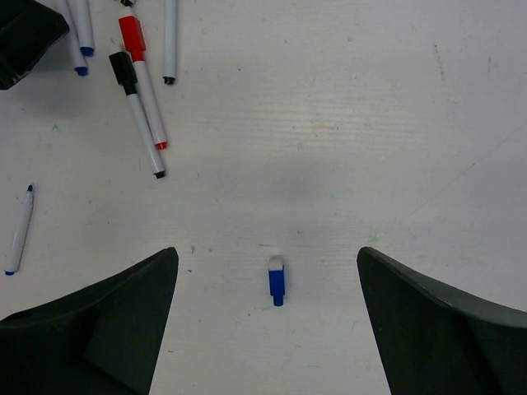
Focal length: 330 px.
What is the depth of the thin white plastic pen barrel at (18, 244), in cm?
31.2
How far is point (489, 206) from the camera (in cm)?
26.3
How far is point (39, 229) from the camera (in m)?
0.29
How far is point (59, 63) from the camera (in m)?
0.27
